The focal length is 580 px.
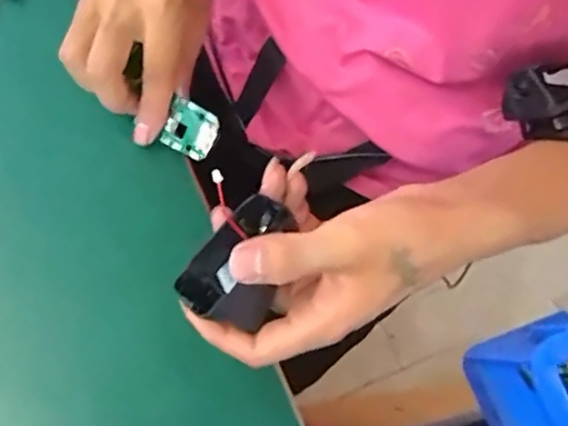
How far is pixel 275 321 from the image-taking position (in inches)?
11.68

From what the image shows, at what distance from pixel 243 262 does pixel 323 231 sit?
0.132ft

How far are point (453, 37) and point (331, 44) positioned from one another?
91 millimetres

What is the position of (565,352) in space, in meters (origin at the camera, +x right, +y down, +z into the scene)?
(0.201, 0.101, 0.457)

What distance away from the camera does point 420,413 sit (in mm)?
794

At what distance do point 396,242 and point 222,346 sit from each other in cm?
10.1

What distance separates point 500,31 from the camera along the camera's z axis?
0.346 meters

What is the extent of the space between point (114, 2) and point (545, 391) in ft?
1.328

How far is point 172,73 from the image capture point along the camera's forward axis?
0.337 meters

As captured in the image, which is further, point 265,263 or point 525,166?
point 525,166

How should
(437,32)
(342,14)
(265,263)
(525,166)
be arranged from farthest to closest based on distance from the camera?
(342,14), (437,32), (525,166), (265,263)

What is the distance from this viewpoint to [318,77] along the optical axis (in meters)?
0.443

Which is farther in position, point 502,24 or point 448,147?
point 448,147

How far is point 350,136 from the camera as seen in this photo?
0.464m

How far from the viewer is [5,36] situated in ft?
1.363

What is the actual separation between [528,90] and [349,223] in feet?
0.476

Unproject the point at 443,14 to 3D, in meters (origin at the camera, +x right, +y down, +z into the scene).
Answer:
(0.096, -0.123, 0.369)

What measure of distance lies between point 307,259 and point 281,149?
0.748ft

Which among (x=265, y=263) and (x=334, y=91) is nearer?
(x=265, y=263)

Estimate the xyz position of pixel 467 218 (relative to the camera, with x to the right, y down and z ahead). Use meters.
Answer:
(0.084, 0.002, 0.285)

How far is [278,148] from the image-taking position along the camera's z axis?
48.4 centimetres

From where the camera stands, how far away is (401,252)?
27.6cm

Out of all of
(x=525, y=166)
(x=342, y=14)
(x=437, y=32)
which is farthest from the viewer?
(x=342, y=14)
